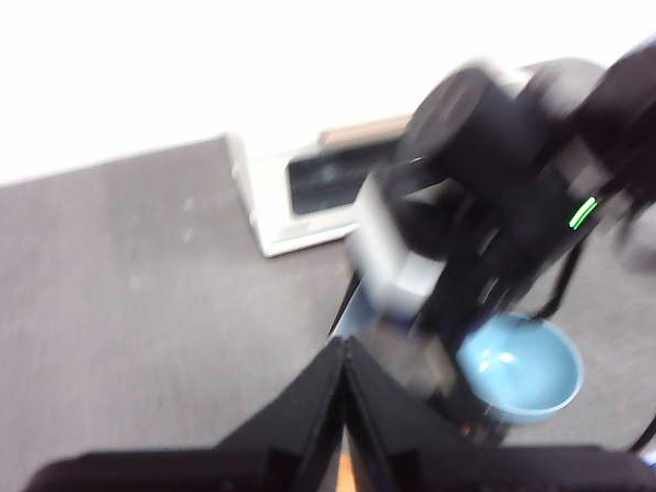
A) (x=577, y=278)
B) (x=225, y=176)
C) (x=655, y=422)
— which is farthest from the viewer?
(x=225, y=176)

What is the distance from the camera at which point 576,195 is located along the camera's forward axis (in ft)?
0.77

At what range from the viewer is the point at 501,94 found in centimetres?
22.9

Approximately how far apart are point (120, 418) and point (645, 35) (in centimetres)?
141.6

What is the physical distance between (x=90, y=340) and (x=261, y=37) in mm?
562

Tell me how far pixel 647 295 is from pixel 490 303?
1.505 ft

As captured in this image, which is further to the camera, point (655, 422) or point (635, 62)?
point (655, 422)

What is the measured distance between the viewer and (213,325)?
1.966ft

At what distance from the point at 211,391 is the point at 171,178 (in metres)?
0.42

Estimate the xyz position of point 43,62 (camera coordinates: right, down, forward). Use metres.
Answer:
(-0.424, -0.273, 0.758)

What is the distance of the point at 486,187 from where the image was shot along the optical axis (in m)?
0.24

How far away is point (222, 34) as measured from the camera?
2.718 ft

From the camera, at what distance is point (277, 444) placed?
0.259 ft

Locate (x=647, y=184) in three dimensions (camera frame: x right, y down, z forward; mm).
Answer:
(143, -27, 219)

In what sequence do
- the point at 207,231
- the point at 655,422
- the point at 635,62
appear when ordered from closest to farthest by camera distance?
the point at 635,62 → the point at 655,422 → the point at 207,231

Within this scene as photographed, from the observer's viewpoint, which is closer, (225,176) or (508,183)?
(508,183)

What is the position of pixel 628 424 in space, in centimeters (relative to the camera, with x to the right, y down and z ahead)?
(29.9, 17.8, 48.4)

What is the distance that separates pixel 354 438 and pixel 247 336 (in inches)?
19.44

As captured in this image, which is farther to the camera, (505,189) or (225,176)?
(225,176)

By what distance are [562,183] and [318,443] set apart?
0.657 ft

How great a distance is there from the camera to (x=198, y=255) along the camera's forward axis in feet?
2.27

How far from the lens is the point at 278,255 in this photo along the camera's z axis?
68.5cm

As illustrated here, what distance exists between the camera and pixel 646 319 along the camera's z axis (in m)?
0.58
